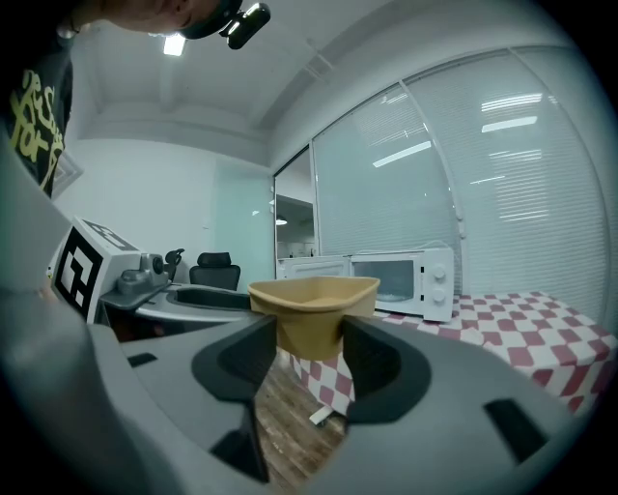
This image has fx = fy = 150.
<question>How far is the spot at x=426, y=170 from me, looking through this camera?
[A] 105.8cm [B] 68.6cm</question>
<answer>B</answer>
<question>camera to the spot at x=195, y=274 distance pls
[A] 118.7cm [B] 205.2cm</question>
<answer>A</answer>
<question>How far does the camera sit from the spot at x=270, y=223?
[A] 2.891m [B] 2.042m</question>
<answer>B</answer>
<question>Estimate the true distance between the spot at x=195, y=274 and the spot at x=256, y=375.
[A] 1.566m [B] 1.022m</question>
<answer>A</answer>
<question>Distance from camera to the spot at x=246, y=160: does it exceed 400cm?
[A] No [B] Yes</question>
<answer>A</answer>
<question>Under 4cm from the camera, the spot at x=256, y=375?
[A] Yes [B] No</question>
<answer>B</answer>
